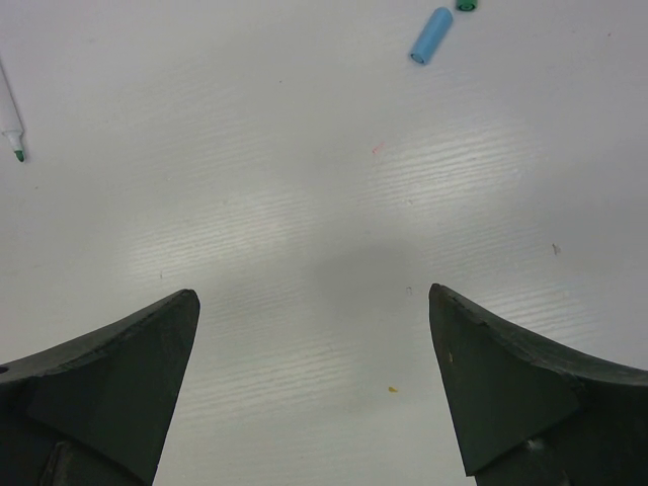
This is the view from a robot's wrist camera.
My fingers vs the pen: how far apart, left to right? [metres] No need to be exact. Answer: Left: 0.21 m
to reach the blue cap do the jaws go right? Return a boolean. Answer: True
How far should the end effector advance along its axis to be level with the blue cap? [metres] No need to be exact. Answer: 0.17 m
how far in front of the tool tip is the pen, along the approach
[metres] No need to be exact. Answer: 0.15 m
